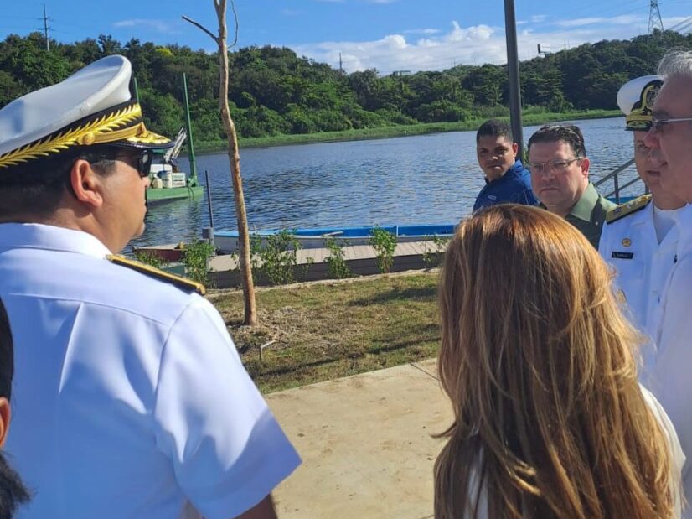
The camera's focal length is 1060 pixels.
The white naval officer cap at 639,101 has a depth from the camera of 2.59m.
